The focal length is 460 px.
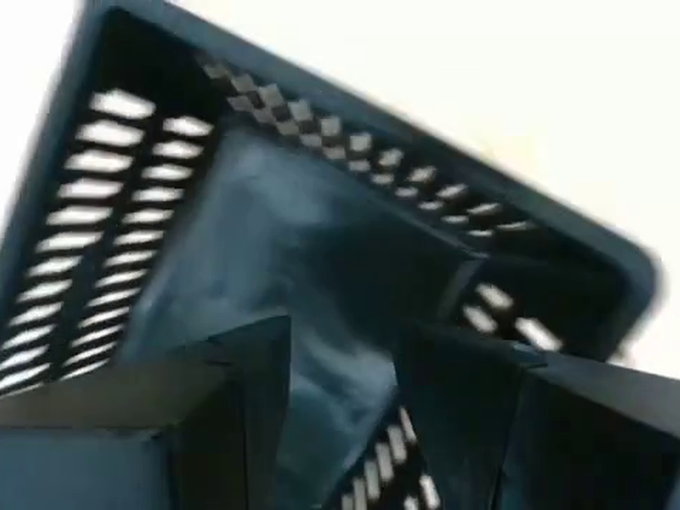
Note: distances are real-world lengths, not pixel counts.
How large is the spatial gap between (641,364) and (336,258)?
8.7cm

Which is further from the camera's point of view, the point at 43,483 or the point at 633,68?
the point at 633,68

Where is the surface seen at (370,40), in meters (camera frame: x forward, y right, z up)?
(0.124, 0.008, 0.057)

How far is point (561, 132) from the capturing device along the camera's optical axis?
0.122m

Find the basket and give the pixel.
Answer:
(271, 241)

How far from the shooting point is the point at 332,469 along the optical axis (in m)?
0.149

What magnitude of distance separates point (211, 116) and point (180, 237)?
39mm

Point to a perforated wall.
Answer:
(391, 452)

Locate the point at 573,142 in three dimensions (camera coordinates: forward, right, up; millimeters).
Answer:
(122, 59, 29)

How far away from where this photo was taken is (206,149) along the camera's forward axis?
137 millimetres

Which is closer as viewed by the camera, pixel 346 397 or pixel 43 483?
pixel 43 483

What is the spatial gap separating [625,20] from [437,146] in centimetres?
7.5

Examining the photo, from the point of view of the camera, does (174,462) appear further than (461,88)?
No

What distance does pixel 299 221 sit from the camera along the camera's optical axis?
13.9 centimetres

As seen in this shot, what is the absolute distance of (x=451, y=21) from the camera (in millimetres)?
121

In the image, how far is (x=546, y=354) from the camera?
0.068m

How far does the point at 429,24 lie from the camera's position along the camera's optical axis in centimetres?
12.2

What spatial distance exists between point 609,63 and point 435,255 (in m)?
0.064

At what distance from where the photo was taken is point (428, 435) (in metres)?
0.085
